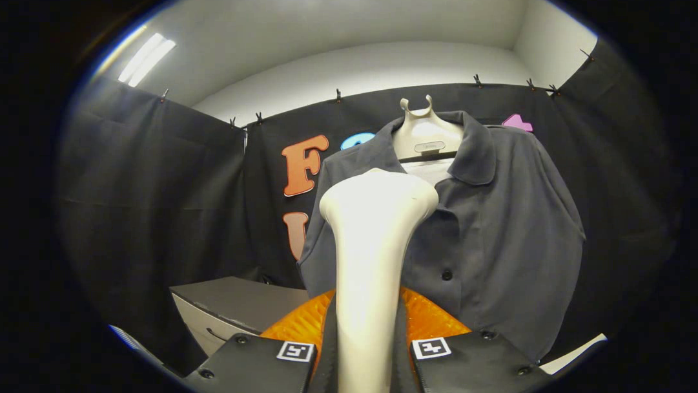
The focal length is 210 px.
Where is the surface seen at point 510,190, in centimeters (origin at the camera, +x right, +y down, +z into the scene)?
(25.9, -1.3, 27.0)

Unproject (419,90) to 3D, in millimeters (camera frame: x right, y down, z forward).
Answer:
(393, -707, 1034)

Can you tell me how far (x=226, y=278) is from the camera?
0.716 m

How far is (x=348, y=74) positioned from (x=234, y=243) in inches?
63.44

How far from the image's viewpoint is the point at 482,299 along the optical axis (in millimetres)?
233

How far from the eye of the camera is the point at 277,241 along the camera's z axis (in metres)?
1.149

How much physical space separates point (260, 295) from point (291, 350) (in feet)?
2.118

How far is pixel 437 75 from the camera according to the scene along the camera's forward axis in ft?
4.017

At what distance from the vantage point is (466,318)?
230 millimetres

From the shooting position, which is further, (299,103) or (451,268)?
(299,103)

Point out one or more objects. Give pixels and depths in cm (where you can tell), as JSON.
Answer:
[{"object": "hanger", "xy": [425, 134]}, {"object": "shirt", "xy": [495, 231], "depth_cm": 26.0}, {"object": "steamer", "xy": [369, 264]}]

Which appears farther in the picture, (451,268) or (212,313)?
(212,313)

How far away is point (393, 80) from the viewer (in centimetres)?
130.8

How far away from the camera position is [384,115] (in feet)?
3.498

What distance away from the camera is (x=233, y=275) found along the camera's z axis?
99.2cm

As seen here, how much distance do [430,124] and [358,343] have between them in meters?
0.407

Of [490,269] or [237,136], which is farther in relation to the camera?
[237,136]

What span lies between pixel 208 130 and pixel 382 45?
1.677 meters
